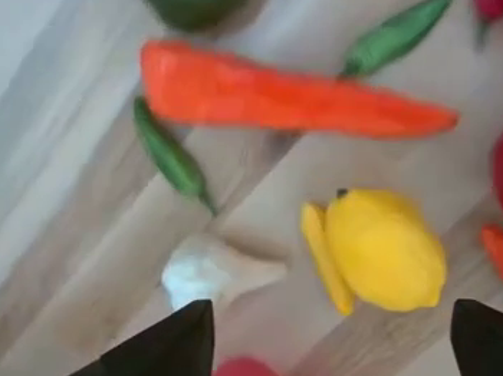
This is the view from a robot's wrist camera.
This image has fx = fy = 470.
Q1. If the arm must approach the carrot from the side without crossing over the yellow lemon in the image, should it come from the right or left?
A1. left

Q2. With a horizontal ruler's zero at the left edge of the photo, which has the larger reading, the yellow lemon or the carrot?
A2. the yellow lemon

